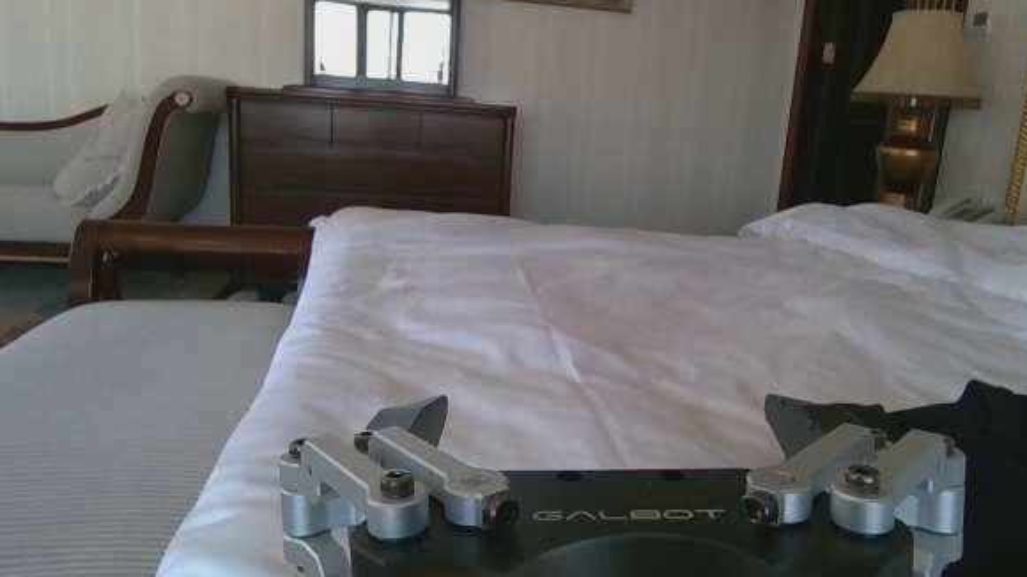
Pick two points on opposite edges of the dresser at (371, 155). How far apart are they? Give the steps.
True size ≈ 111.3 cm
Opposite edges: (231, 155), (510, 155)
Size in the image = 510 − 231 = 279 px
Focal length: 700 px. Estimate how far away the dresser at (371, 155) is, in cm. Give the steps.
Depth = focal length × true size / size in the image = 700 × 111.3 / 279 = 279.2 cm
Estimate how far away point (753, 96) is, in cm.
366.8
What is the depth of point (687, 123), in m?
3.622
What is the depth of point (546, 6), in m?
3.350
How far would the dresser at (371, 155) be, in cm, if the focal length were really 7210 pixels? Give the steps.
Depth = focal length × true size / size in the image = 7210 × 111.3 / 279 = 2876.2 cm
